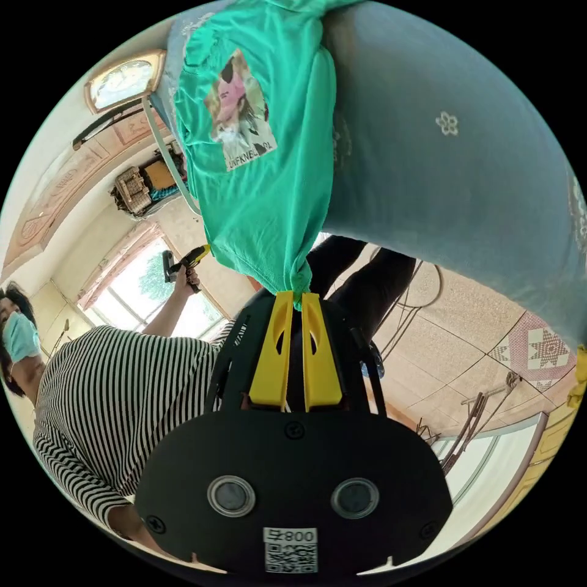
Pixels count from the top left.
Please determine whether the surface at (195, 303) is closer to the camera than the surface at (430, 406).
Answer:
nope
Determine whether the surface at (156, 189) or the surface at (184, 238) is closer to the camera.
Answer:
surface at (156, 189)
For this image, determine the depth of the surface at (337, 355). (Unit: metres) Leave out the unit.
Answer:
0.08
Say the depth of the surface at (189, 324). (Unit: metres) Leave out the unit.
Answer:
3.59
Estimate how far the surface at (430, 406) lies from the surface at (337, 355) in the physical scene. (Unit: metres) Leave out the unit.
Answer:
2.35
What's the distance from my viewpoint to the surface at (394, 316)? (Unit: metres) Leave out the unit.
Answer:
1.14
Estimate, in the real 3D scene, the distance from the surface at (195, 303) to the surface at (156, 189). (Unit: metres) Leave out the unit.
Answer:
2.54
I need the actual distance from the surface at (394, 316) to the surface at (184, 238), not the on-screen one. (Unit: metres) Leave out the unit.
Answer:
3.34
